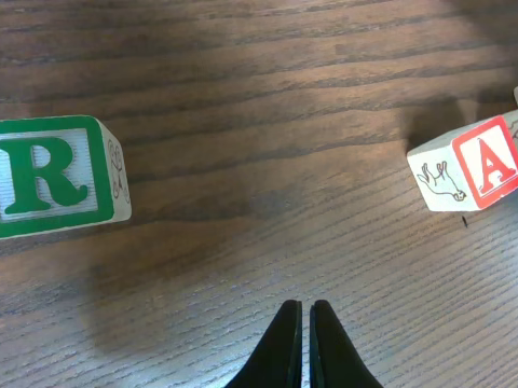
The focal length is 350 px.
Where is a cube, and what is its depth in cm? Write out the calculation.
Location: (48, 160)
Opposite edges: (40, 118), (58, 229)
Apparent size = √((58 − 40)² + (229 − 118)²) = 112 px
Physical size ≈ 3.0 cm
Distance = focal length × physical size ÷ apparent size = 350 × 3.0 ÷ 112 = 9.4 cm
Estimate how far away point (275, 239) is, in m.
0.14
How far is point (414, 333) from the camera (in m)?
0.16
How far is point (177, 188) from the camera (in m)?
0.13
